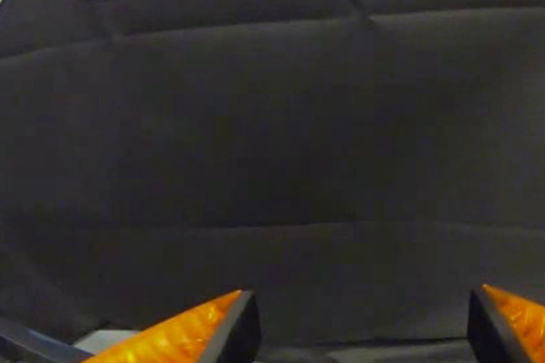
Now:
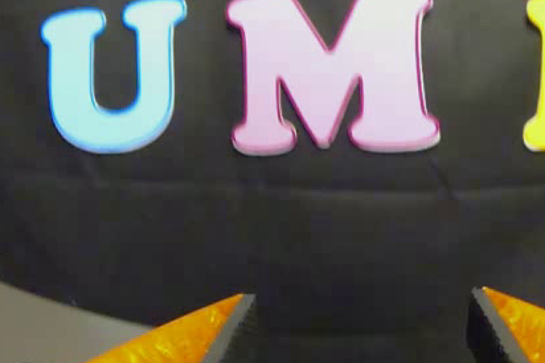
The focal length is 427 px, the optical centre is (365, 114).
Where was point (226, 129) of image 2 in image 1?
out of view
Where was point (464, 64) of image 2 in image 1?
out of view
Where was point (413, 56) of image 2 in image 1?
out of view
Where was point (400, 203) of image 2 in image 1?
[292, 38]
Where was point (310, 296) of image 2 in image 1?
[203, 177]
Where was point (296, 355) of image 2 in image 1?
[211, 254]
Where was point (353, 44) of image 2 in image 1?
out of view
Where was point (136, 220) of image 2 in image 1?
[12, 108]
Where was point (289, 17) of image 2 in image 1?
out of view
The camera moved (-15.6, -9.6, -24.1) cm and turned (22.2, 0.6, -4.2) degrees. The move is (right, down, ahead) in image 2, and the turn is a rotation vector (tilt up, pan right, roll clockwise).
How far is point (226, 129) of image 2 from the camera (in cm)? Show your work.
Same point in image 1: out of view, so can't triangulate
Depth by eye ≈ 74.6 cm
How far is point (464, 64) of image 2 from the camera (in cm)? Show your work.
Same point in image 1: out of view, so can't triangulate
Depth by eye ≈ 73.5 cm
